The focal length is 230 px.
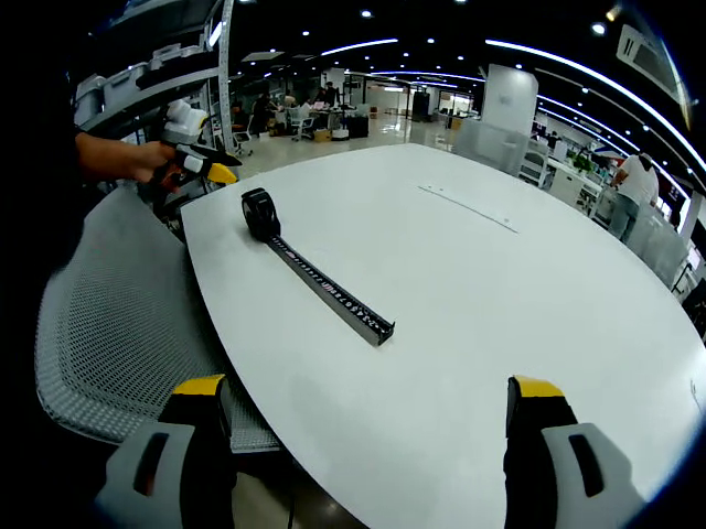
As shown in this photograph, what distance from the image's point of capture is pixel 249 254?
0.372 metres

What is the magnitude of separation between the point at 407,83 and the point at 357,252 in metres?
6.954

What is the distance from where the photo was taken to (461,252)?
0.396m

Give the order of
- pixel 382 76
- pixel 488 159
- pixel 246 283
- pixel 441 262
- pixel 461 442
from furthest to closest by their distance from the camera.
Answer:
pixel 382 76 > pixel 488 159 > pixel 441 262 > pixel 246 283 > pixel 461 442

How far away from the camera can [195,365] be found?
196 millimetres

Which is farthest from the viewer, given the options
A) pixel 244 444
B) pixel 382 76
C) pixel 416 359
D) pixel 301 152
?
pixel 382 76

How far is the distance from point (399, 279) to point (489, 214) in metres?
0.373

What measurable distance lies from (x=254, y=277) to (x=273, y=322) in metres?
0.096

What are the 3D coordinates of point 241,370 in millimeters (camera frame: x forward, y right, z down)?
(218, -134, 110)

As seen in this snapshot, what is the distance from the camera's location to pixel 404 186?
61.7 cm

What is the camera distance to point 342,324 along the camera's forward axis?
277mm

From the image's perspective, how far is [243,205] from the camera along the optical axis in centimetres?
39.0

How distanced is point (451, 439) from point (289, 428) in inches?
6.19

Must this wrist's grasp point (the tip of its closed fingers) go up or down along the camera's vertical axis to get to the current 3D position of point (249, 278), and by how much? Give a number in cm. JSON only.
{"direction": "up", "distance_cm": 5.2}

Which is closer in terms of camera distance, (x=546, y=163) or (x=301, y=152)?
(x=546, y=163)

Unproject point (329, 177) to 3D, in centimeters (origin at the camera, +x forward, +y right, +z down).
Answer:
(65.0, -9.7, -27.8)

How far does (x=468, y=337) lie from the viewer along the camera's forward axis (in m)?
0.264

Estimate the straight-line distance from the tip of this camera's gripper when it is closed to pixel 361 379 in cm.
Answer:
11.1

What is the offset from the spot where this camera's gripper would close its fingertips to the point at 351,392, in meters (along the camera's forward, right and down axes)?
(0.087, -0.015, 0.060)

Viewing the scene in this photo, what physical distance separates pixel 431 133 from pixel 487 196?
5.264 meters

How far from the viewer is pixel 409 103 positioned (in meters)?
4.990

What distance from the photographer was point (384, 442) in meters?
0.174

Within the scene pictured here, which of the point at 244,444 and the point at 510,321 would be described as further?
the point at 510,321

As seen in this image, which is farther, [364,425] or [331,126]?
[331,126]

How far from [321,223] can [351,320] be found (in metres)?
0.244

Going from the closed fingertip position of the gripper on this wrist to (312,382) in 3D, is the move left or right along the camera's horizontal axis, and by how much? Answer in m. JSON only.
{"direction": "left", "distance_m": 0.055}

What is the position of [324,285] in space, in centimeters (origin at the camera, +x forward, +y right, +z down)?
(30.9, -4.9, 1.9)
